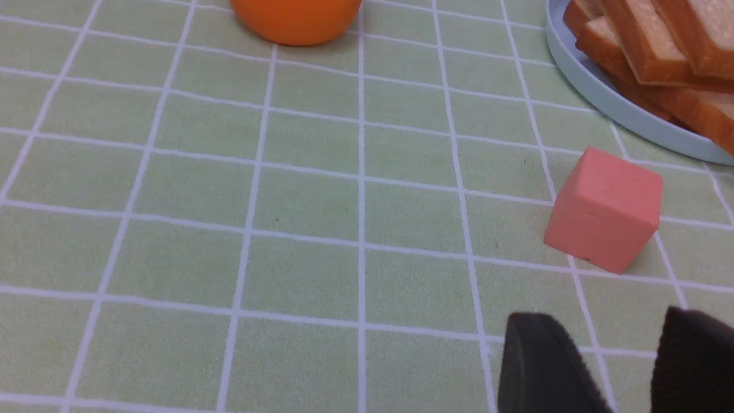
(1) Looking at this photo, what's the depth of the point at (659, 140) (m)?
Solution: Close to 0.365 meters.
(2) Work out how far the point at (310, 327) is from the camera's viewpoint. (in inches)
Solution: 9.8 inches.
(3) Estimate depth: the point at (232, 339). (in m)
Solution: Roughly 0.239 meters.
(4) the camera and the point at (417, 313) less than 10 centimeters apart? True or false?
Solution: False.
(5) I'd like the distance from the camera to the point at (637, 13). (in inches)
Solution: Maybe 14.1 inches.
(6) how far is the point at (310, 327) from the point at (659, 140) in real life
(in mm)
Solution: It comes to 230 millimeters.
